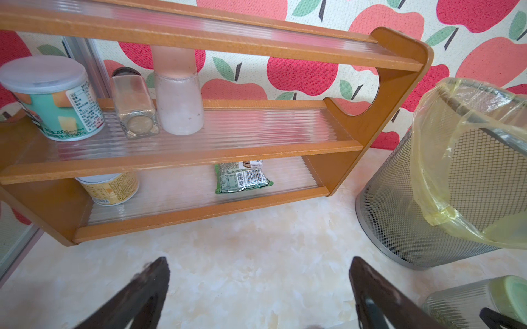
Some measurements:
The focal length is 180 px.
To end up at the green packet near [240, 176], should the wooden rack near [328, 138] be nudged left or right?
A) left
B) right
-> A
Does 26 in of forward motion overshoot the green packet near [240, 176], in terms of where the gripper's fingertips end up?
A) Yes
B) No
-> A
